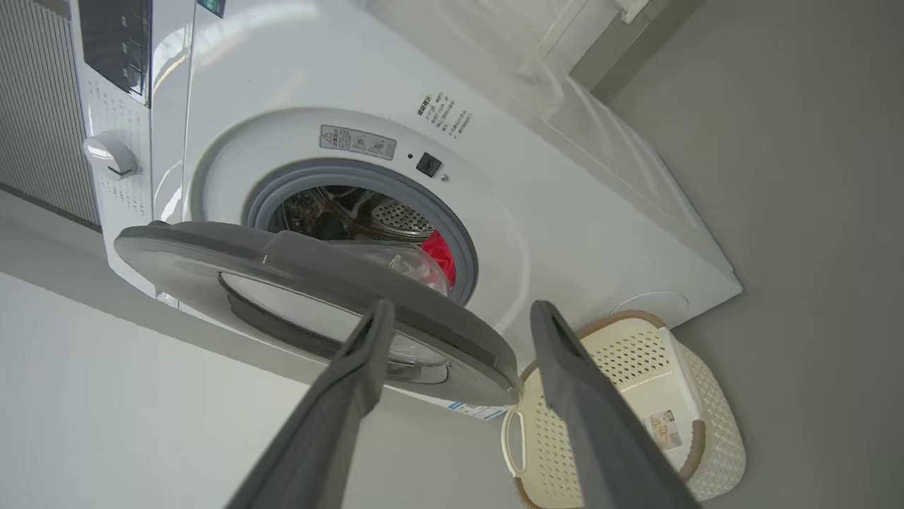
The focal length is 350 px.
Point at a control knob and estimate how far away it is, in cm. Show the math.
Location: (109, 156)
Edge pixels: (99, 134), (121, 178)
Size in the image = sqrt((121 - 99)^2 + (178 - 134)^2) = 49 px
Real size ≈ 5.2 cm
Depth = focal length * real size / size in the image = 350 * 5.2 / 49 = 37.1 cm
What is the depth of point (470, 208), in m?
0.431
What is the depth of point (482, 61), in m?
0.372
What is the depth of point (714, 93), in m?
0.699
